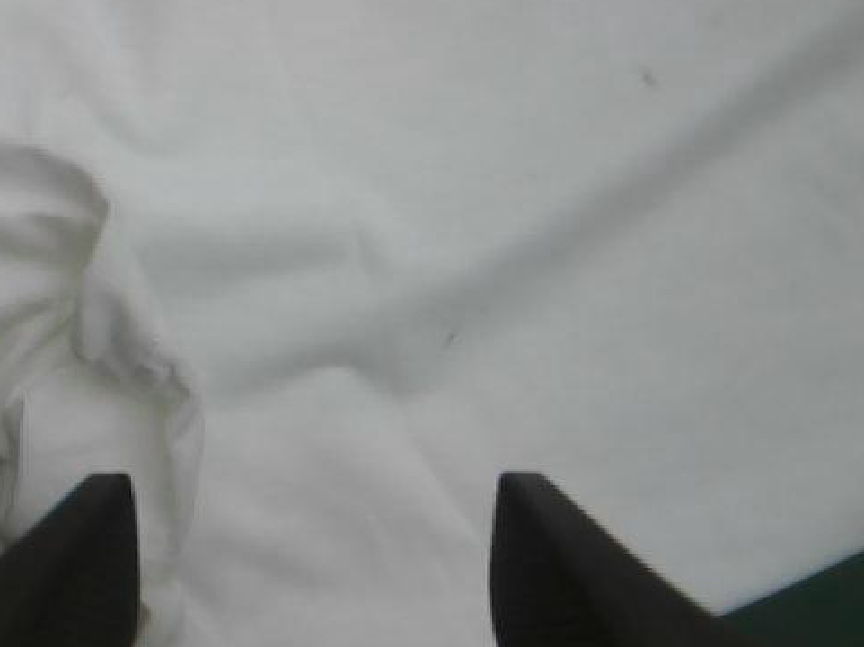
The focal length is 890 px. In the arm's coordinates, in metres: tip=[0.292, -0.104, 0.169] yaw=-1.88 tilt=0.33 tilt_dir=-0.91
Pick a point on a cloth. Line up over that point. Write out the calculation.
Cloth: at (299, 221)
Spot straight below the gripper: (249, 405)
Offset right in the image ~ 0.013 m
Offset up in the image ~ 0.042 m
Image right, in the arm's axes = (cos(yaw), sin(yaw)) = (cos(-1.88), sin(-1.88)) = (-0.304, -0.953)
Image up, in the arm's axes = (-sin(yaw), cos(yaw)) = (0.953, -0.304)
Move = offset right * image right + offset up * image up = 0.013 * (-0.304, -0.953) + 0.042 * (0.953, -0.304) = (0.036, -0.025) m
Goal = tip + move = (0.292, -0.104) + (0.036, -0.025) = (0.328, -0.129) m
Length of the move = sqrt(0.036**2 + (-0.025)**2) = 0.044 m
Lined up before the move (within 0.02 m)? 0.044 >= 0.02, so no
